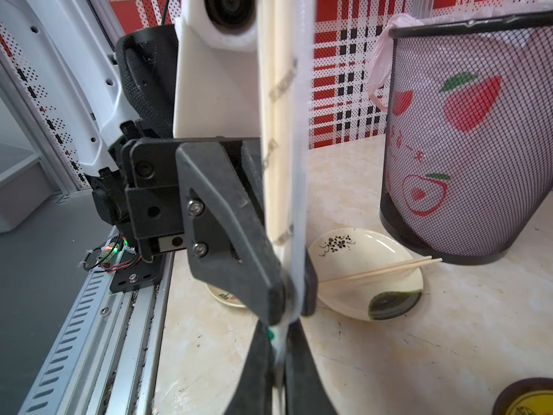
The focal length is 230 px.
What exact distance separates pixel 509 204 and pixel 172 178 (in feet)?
1.20

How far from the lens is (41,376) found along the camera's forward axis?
0.26 metres

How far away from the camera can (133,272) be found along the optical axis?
36.4 cm

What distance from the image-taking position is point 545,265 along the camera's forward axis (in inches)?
12.63

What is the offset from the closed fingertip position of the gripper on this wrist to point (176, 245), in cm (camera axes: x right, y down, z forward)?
(-6.3, -2.7, 4.9)

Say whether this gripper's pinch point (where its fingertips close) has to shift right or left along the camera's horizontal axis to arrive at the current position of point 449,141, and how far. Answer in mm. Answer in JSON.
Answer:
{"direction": "right", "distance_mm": 195}

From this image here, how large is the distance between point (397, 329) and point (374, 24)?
73.1 cm

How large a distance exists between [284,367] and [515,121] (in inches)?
11.86

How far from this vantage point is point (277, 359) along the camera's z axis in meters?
0.08

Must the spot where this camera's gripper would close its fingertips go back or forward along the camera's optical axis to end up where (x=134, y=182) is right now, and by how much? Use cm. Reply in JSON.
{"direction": "forward", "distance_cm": 2.7}

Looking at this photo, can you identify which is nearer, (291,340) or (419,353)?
(291,340)

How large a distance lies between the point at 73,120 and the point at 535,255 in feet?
2.13

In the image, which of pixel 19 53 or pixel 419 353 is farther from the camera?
pixel 19 53

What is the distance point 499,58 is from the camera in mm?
204

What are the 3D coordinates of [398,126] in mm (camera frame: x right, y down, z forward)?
(165, -103, 313)

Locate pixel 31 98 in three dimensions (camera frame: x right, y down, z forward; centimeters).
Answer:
(-56.5, -23.4, 52.8)

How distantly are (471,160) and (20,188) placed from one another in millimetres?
833

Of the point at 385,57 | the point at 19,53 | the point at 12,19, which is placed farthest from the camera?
the point at 19,53

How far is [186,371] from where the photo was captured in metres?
0.26

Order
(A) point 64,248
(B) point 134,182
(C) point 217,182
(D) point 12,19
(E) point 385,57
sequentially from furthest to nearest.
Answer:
(A) point 64,248 → (E) point 385,57 → (D) point 12,19 → (B) point 134,182 → (C) point 217,182

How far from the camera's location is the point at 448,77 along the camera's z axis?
235mm

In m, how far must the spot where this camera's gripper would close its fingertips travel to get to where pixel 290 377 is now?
0.03

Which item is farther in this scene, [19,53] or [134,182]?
[19,53]

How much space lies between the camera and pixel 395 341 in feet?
0.85

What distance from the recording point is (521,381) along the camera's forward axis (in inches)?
8.49

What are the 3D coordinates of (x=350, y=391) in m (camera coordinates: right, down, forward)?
(0.072, 0.166, 0.228)

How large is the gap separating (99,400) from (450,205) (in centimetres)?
45.1
